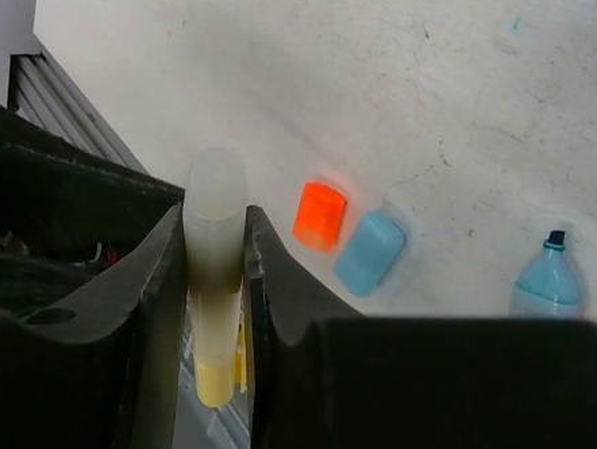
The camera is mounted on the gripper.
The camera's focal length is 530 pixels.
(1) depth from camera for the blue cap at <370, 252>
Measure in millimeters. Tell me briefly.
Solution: The blue cap at <370, 252> sits 251mm from the camera.
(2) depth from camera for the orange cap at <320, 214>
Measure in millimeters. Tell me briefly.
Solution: The orange cap at <320, 214> sits 282mm from the camera.
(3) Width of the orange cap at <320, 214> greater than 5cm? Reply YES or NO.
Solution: NO
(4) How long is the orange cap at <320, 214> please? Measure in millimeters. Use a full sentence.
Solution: The maximum extent of the orange cap at <320, 214> is roughly 35mm.
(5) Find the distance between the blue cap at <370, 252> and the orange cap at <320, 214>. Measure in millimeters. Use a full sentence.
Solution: The direct distance between the blue cap at <370, 252> and the orange cap at <320, 214> works out to 40mm.
